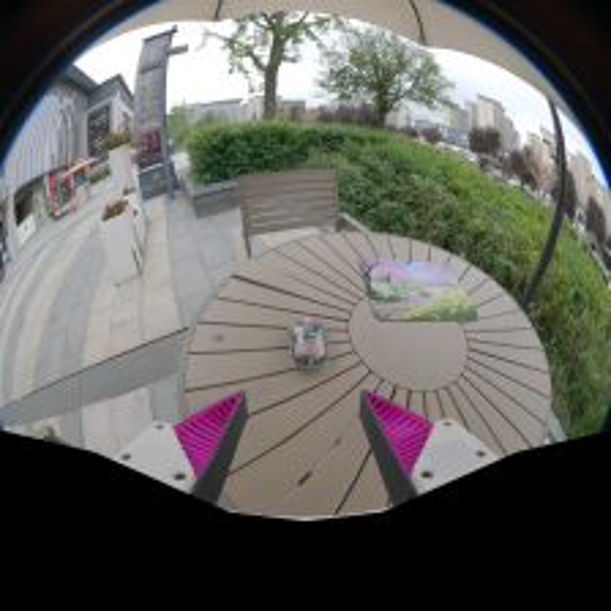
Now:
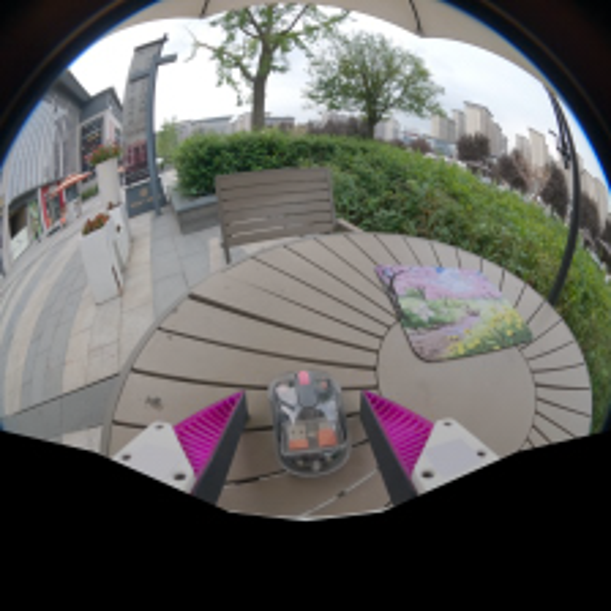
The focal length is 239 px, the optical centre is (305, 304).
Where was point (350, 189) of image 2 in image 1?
[357, 181]
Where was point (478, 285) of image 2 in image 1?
[438, 275]
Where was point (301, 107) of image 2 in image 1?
[312, 95]
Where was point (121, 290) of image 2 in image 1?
[140, 271]
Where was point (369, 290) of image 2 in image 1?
[352, 275]
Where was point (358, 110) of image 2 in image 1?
[369, 99]
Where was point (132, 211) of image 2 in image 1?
[145, 195]
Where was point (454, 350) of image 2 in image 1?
[402, 316]
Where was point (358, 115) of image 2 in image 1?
[369, 103]
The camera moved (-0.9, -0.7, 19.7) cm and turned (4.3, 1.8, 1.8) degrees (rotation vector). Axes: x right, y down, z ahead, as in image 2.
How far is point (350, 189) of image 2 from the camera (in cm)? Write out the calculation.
Same point in image 1: (357, 181)
Lens distortion: too large to triangulate
Depth ≈ 218.2 cm
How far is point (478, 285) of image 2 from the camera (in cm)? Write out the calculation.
Same point in image 1: (438, 275)
Lens distortion: too large to triangulate
Depth ≈ 38.0 cm
